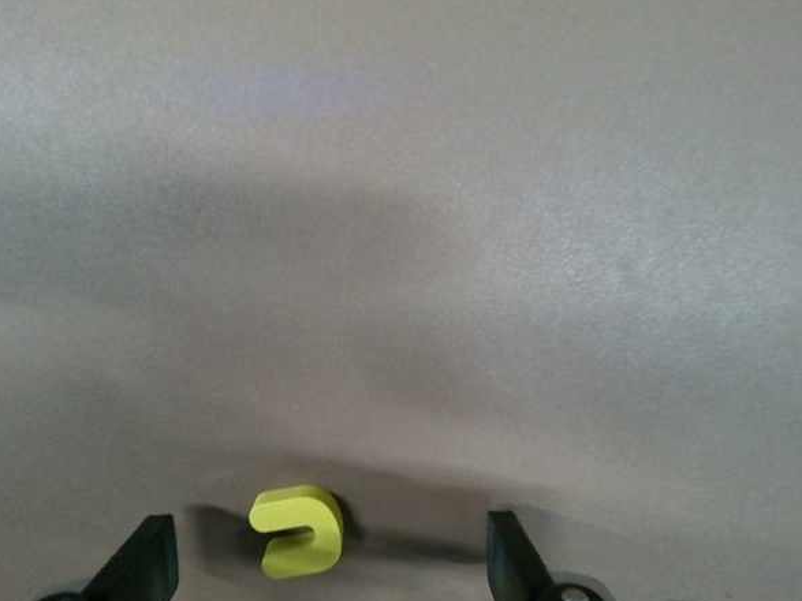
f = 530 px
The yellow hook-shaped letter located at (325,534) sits 1.8 centimeters from the gripper's fingertips.
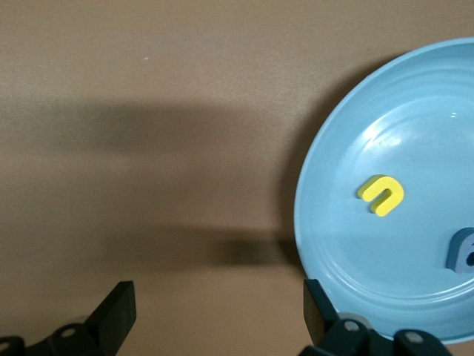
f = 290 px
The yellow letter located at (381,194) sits 12.1 centimeters from the gripper's fingertips.
